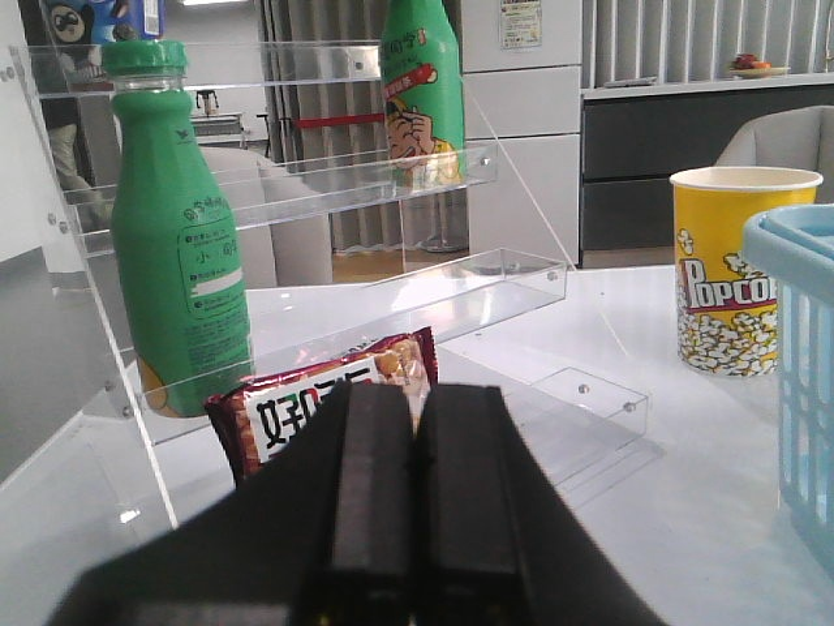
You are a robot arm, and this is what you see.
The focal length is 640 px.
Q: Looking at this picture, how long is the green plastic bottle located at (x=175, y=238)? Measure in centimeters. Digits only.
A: 19.9
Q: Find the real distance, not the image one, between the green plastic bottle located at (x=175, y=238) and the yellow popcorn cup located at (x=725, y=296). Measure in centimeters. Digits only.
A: 45.7
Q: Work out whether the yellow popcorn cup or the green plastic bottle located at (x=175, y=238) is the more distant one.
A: yellow popcorn cup
